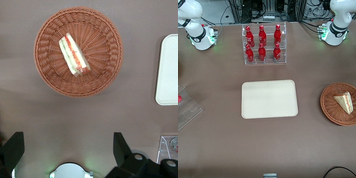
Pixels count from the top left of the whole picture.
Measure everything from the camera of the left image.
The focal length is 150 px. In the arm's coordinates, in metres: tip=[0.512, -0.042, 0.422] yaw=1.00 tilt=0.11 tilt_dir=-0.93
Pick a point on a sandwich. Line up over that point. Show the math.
Sandwich: at (74, 54)
Going straight down, the gripper lands at: (81, 70)
Gap right in the picture ≈ -0.017 m
Gap up in the picture ≈ 0.063 m
Picture right, in the arm's axes = (cos(yaw), sin(yaw)) = (cos(1.00), sin(1.00)) = (0.540, 0.841)
Picture up, in the arm's axes = (-sin(yaw), cos(yaw)) = (-0.841, 0.540)
Move = gap right · picture right + gap up · picture up = -0.017 · (0.540, 0.841) + 0.063 · (-0.841, 0.540) = (-0.062, 0.020) m
New position = tip + move = (0.512, -0.042) + (-0.062, 0.020) = (0.450, -0.022) m
Length of the move = √((-0.062)² + 0.020²) = 0.065 m
Lined up to begin with (within 0.02 m)? 0.065 ≥ 0.02, so no
